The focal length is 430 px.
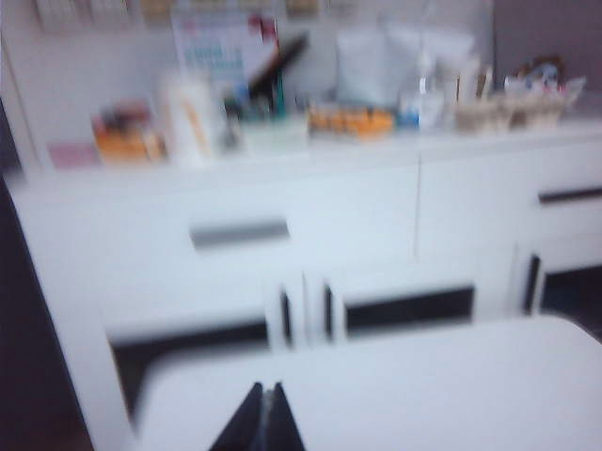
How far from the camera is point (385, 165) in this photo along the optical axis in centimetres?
68.0

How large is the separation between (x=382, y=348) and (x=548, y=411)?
0.252 m

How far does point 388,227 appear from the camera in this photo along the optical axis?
0.725 meters

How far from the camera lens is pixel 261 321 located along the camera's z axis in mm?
749

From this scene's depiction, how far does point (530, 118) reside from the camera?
29.03 inches

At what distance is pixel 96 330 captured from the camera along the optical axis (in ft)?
2.280

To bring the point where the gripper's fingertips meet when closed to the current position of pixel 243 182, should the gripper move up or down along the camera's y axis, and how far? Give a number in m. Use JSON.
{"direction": "up", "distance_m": 0.104}

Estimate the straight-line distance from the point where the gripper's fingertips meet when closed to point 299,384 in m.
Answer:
0.597

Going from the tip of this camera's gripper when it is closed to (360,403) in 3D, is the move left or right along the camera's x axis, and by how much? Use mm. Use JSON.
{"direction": "right", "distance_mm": 83}

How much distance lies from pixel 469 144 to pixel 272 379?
49.1 centimetres

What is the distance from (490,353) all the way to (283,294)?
1.159ft

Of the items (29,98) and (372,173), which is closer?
(372,173)

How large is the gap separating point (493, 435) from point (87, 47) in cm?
109.3

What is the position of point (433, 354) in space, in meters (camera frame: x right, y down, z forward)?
(0.204, 0.211, 0.704)

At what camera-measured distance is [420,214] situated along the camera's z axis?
0.727 meters

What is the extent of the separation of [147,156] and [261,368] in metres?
0.385

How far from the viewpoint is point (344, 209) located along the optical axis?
69.6 centimetres

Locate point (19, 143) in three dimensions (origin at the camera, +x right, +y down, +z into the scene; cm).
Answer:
(-69.8, -20.1, 103.3)

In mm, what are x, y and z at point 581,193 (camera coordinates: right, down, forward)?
(486, -60, 765)

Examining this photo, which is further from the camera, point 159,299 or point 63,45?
point 63,45

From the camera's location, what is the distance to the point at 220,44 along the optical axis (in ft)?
3.318

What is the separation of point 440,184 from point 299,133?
253 millimetres

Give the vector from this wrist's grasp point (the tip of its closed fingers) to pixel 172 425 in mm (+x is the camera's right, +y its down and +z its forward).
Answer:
(-179, 237, 497)

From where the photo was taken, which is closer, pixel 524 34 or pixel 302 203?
pixel 302 203

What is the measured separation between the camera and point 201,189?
638 millimetres
